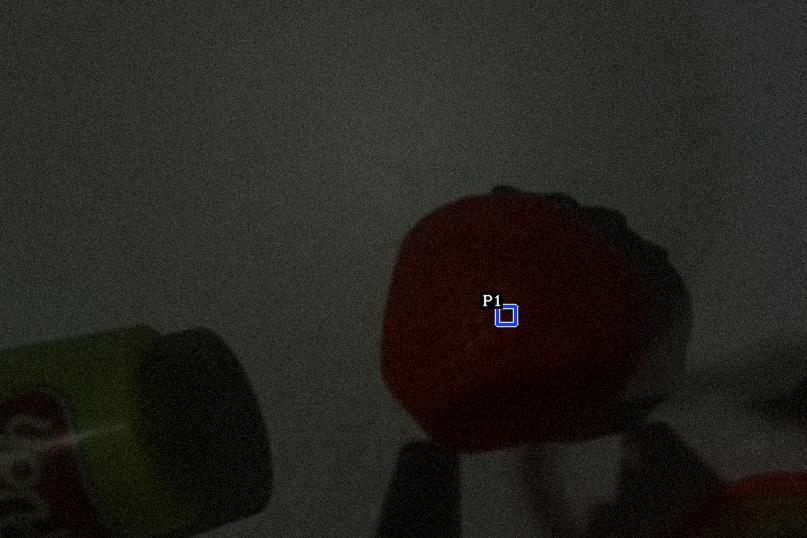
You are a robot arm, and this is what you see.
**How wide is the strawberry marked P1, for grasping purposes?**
0.044m.

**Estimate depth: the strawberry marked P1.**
0.192m.

